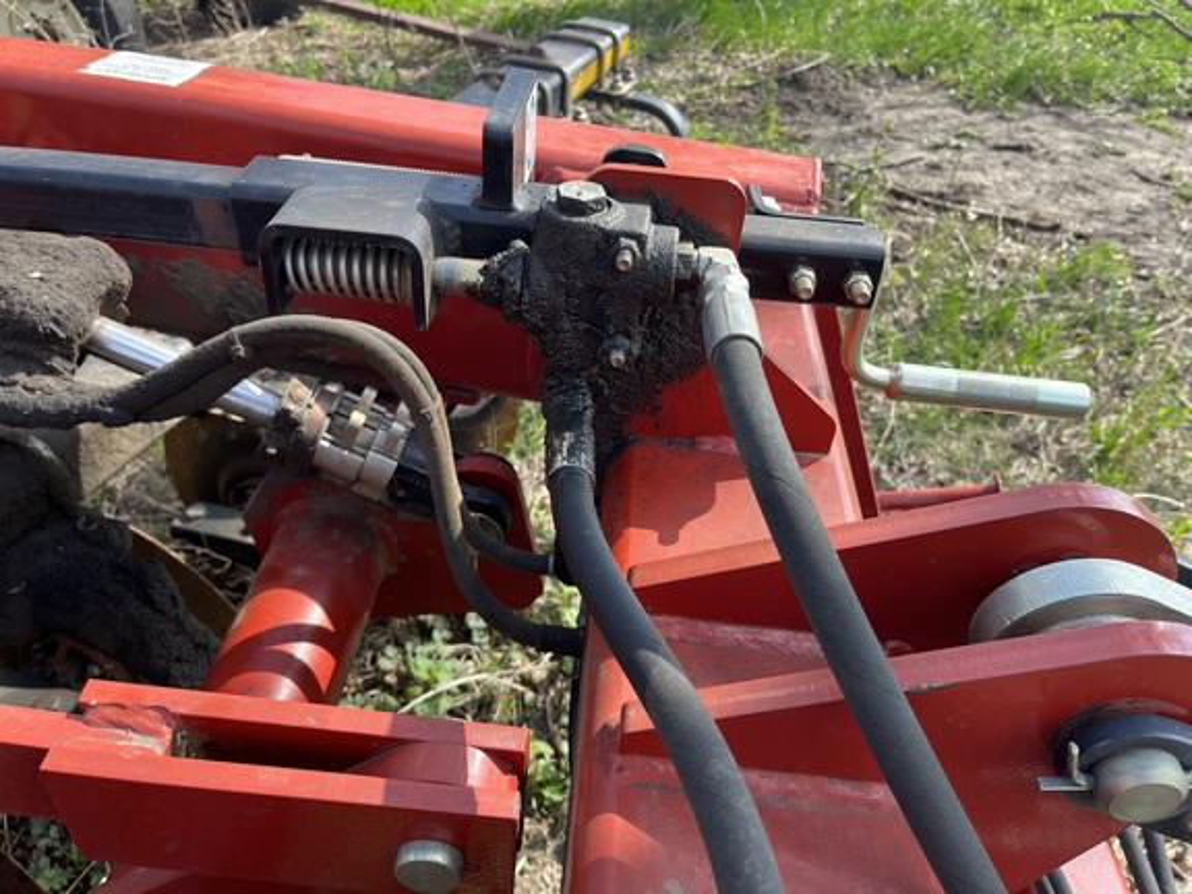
For the coil spring and the metal lever, whose distance to the camera is larger?
metal lever
How far does the coil spring extend at its longest in mm?
78
11 millimeters of clearance, enough for the hydraulic hose fitting at [725, 301]? Return a boolean.
False
What's the grasp width for the metal lever in mm?
24
How much distance separates the camera from the red metal tube at [307, 603] in mm?
1225
How much is the distance from the hydraulic hose fitting at [725, 301] to the red metal tube at [307, 603] in mm?
453
What does the coil spring measure across in mm?
31
